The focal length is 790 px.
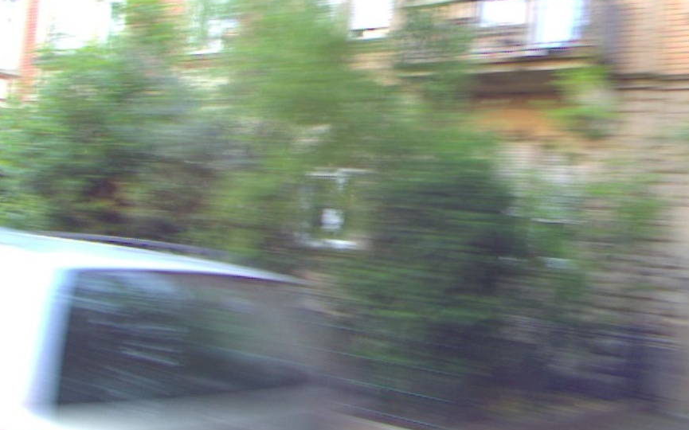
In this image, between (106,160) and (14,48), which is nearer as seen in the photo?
(106,160)

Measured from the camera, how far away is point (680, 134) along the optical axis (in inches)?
143

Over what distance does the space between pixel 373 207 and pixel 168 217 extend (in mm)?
3180

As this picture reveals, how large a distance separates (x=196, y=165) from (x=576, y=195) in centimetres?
443

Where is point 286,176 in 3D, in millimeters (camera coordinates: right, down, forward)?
(-444, -286, 6532)

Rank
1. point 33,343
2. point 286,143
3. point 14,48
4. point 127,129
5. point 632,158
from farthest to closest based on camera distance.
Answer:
point 14,48, point 632,158, point 127,129, point 286,143, point 33,343

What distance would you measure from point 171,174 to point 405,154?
2531 mm

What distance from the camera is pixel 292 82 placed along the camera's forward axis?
6.42m

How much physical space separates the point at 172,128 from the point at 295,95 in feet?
7.52

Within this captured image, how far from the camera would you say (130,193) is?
319 inches

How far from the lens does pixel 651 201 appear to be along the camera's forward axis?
35.4 feet

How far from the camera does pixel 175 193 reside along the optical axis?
8278mm

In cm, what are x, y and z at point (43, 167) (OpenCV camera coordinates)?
(-306, -44, 880)

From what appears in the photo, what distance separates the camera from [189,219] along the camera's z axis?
8.29 meters

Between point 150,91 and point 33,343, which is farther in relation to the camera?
point 150,91

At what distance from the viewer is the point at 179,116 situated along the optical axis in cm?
812

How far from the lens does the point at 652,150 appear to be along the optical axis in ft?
35.8

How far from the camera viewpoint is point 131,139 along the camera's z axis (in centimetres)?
796

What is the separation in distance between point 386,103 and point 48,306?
14.2ft

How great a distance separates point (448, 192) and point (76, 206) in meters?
4.51

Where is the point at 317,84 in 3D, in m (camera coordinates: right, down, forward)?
(-0.18, -0.92, 6.08)

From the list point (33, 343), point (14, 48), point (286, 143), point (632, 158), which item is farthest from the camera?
point (14, 48)

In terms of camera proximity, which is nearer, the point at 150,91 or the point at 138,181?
the point at 138,181
